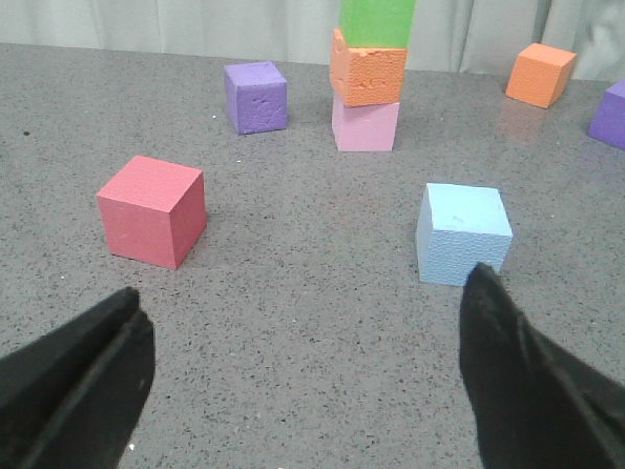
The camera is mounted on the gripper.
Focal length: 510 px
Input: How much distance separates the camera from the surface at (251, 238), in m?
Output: 0.456
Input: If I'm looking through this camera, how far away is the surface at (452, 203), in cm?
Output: 41.3
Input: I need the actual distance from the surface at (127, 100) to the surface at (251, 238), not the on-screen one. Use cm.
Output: 30.4
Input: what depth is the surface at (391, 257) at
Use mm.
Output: 449
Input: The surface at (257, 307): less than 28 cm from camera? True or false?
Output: False.
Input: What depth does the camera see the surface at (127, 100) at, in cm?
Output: 63.8
